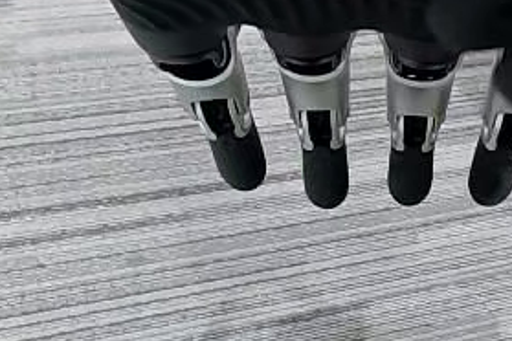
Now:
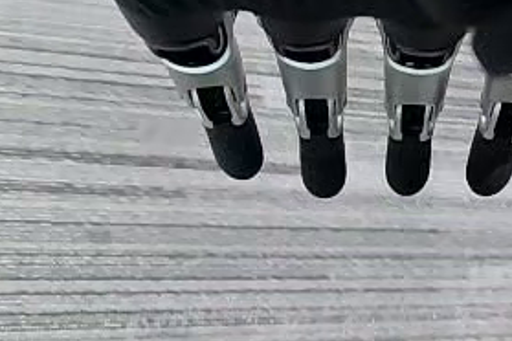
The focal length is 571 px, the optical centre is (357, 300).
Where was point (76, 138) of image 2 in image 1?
[102, 187]
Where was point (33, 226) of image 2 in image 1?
[88, 262]
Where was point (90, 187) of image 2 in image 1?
[121, 224]
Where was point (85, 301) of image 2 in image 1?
[136, 311]
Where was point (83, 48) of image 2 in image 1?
[90, 110]
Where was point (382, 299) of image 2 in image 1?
[351, 271]
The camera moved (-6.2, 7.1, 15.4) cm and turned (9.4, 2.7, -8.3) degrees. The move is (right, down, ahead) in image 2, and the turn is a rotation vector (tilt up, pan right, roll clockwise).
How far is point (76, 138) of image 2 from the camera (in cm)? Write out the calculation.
Match in image 1: (102, 187)
Lens distortion: small
Corrected for the turn = (102, 187) rotated by (-9.4, -2.7, 8.3) degrees = (88, 243)
Shift in y = 243 - 138 = 105 px
Pixels from centre = 243 - 300 = -57 px
Depth = (focal length * move down - pixels from centre * move ahead) / shift = (571 * 7.1 - (-57) * 15.4) / 105 = (4054.1 - (-877.8)) / 105 = 4931.9 / 105 = 47.0 cm
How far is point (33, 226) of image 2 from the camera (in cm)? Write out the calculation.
Match in image 1: (88, 262)
Lens distortion: small
Corrected for the turn = (88, 262) rotated by (-9.4, -2.7, 8.3) degrees = (57, 314)
Shift in y = 314 - 226 = 88 px
Pixels from centre = 314 - 300 = 14 px
Depth = (focal length * move down - pixels from centre * move ahead) / shift = (571 * 7.1 - 14 * 15.4) / 88 = (4054.1 - 215.6) / 88 = 3838.5 / 88 = 43.6 cm
